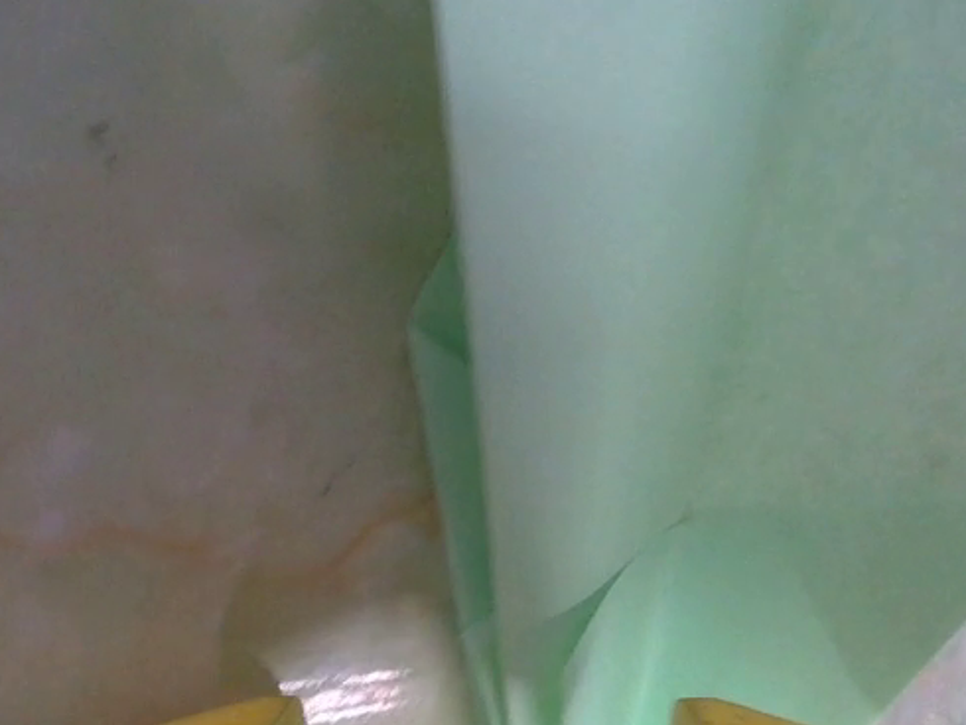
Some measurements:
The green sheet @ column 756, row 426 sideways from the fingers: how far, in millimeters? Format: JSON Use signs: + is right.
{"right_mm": 47}
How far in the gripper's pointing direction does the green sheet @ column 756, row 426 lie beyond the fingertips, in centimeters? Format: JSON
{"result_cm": 5.3}
